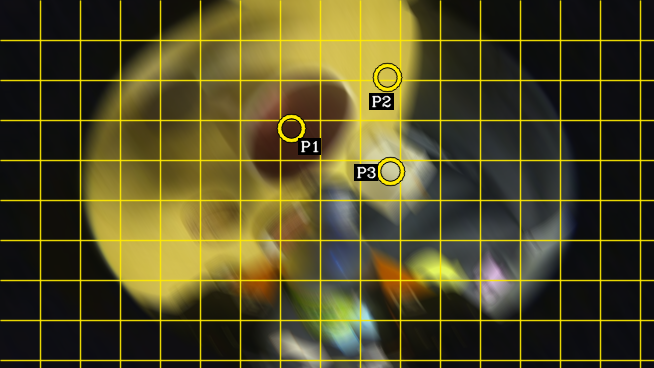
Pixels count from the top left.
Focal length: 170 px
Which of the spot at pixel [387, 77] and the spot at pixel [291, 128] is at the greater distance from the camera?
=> The spot at pixel [387, 77].
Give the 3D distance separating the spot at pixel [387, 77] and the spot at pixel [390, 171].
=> 9.9 in.
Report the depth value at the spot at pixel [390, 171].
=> 14.0 in.
